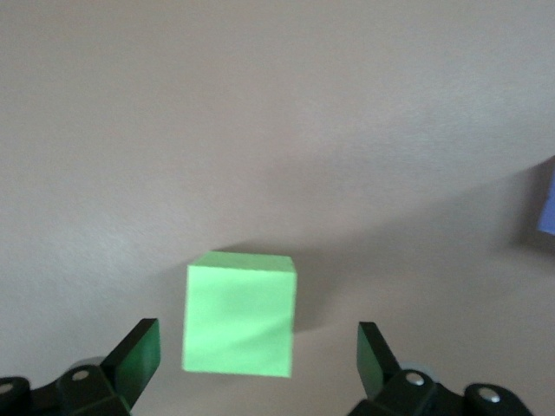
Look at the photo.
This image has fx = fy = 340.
whats the distance to the green block from the gripper fingers
Answer in a sentence. Answer: The green block is located 2.8 cm from the end effector's fingertips.
